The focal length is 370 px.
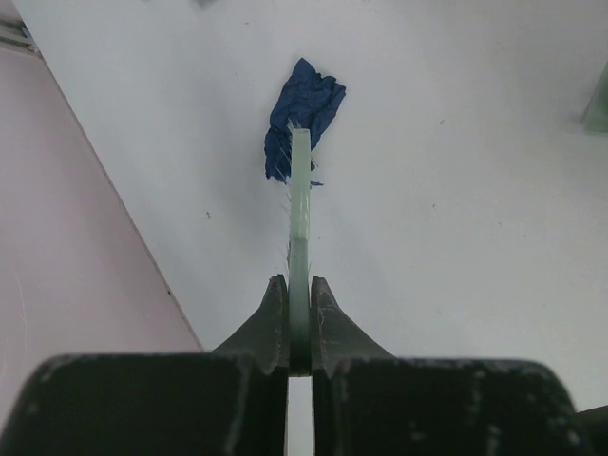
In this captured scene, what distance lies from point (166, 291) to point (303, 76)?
352mm

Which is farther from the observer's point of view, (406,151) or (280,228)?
(280,228)

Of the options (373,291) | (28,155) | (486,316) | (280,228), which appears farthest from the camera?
(28,155)

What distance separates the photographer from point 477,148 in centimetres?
31.2

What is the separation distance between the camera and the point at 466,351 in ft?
1.138

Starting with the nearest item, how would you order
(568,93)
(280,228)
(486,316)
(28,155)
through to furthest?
1. (568,93)
2. (486,316)
3. (280,228)
4. (28,155)

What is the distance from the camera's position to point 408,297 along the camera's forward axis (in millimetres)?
358

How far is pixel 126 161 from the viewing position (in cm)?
45.4

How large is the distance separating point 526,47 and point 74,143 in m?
0.544

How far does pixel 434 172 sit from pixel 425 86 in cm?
7.4

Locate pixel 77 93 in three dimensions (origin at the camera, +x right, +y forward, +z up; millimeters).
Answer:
(-289, 462, 173)

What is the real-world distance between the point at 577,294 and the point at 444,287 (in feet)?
0.342

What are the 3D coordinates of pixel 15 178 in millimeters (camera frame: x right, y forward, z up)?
(-338, 426, 61)

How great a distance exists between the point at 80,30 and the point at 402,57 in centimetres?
38.7

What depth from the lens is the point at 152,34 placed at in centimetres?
40.7

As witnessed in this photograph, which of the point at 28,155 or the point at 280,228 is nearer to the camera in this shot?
the point at 280,228

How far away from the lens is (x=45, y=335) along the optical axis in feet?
1.240

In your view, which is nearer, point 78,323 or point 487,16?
point 487,16

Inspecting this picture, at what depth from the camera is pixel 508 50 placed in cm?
29.0

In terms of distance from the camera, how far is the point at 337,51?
1.111 feet

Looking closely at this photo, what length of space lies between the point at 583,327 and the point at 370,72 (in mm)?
284

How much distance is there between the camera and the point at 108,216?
505mm

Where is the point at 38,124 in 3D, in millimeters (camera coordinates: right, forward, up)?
(-351, 480, 139)
